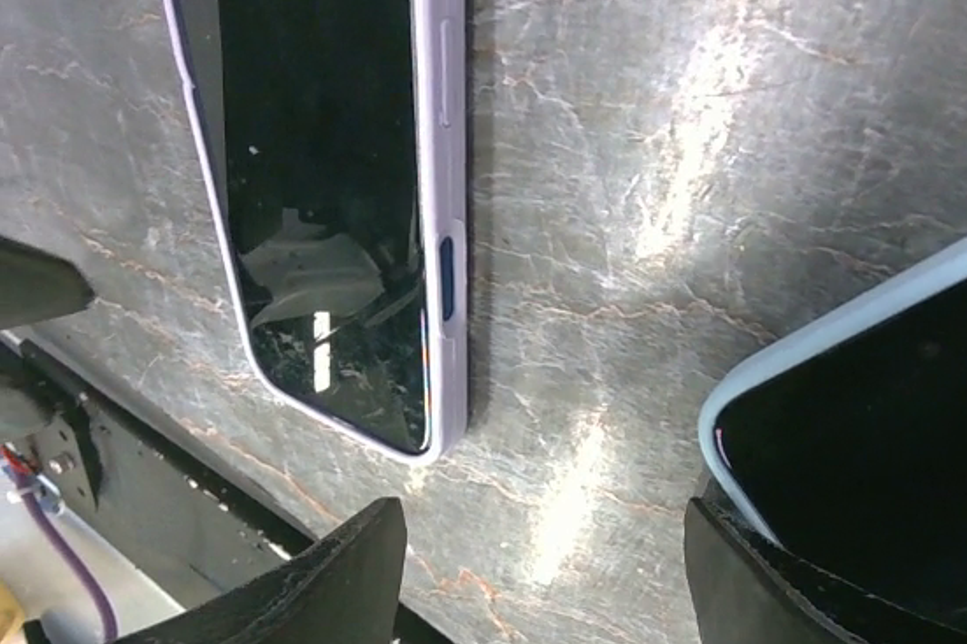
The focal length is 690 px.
Check the distance from my fingertips to the phone located at (325,100). No need to be exact.
=> 0.10 m
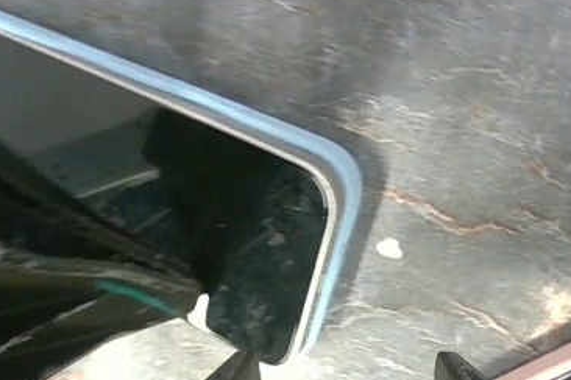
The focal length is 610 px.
Check the distance from my fingertips to the phone located at (228,189). No need to be exact.
=> 0.07 m
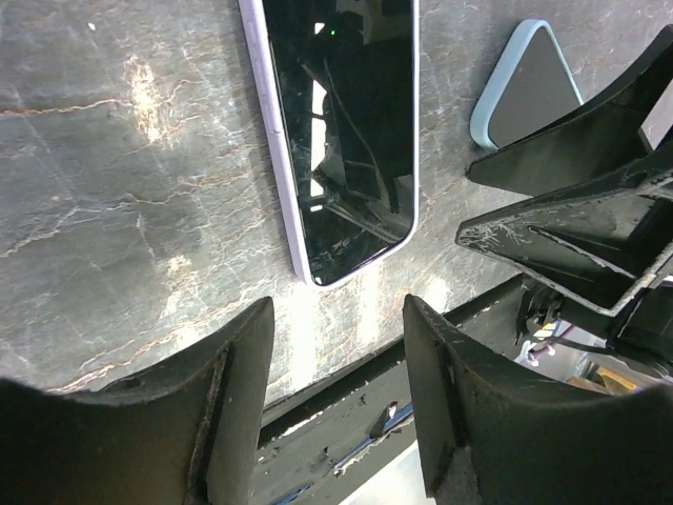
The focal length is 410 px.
Check the distance from my fingertips to the phone located at (334,62). No need to be exact.
=> 0.09 m
